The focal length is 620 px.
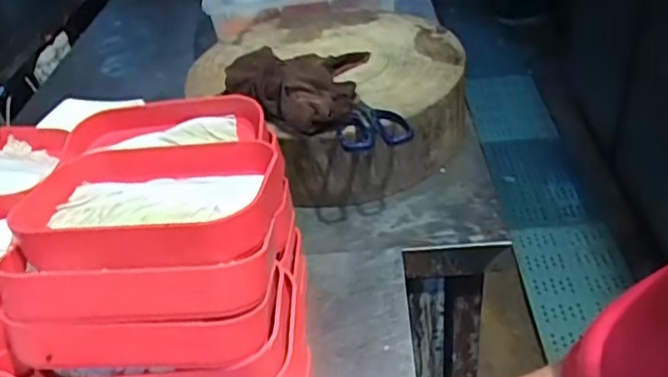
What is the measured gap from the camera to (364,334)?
633 mm

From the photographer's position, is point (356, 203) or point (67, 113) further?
point (67, 113)

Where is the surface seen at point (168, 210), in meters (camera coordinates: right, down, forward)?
(-0.124, 0.016, 0.462)

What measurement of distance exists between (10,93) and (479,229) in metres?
1.771

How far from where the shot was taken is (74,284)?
15.82 inches

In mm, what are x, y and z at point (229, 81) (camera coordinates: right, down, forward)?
(-136, -139, 808)

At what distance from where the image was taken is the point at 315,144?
758 mm

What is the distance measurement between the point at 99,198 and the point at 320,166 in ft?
1.072

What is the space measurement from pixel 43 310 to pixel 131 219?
0.090 metres

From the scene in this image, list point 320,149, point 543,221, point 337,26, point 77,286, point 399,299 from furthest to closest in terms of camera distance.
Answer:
point 543,221, point 337,26, point 320,149, point 399,299, point 77,286

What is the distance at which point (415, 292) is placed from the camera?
80.3 cm

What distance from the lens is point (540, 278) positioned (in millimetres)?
1666

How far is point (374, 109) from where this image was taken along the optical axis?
0.770m

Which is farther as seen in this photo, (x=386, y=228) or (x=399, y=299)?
(x=386, y=228)

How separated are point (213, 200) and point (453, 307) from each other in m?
0.472

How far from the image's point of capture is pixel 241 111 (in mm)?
587

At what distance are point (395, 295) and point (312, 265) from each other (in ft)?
0.347

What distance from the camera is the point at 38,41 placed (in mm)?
1995

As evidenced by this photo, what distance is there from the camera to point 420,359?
2.936ft

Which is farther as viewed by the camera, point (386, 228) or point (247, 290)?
point (386, 228)

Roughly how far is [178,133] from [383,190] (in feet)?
1.024

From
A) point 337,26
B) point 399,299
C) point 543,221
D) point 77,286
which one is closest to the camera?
point 77,286

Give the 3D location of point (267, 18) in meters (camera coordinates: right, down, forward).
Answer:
(-0.116, -0.293, 1.070)
